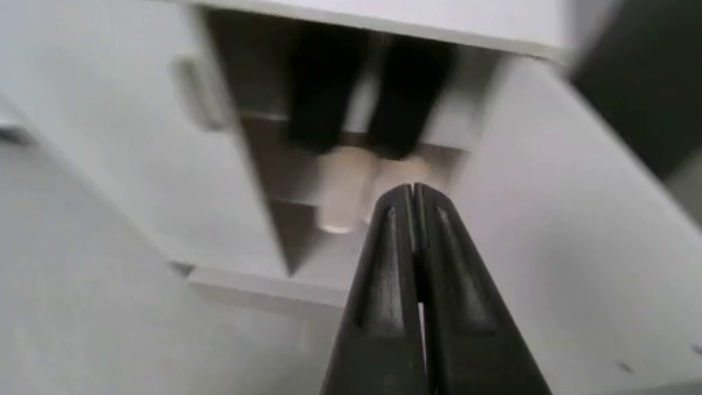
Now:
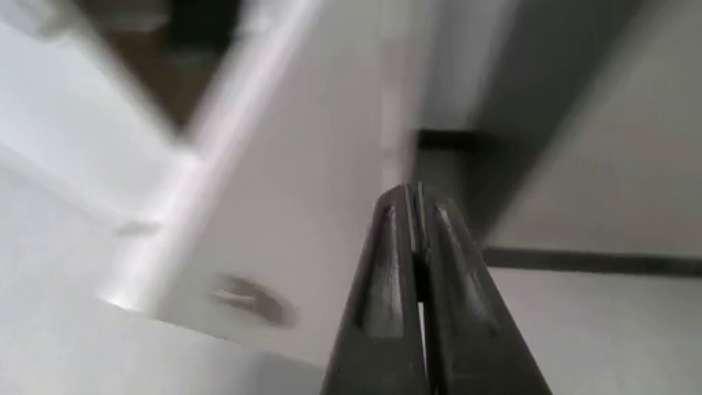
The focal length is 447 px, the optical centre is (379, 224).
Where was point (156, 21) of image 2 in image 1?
[280, 119]
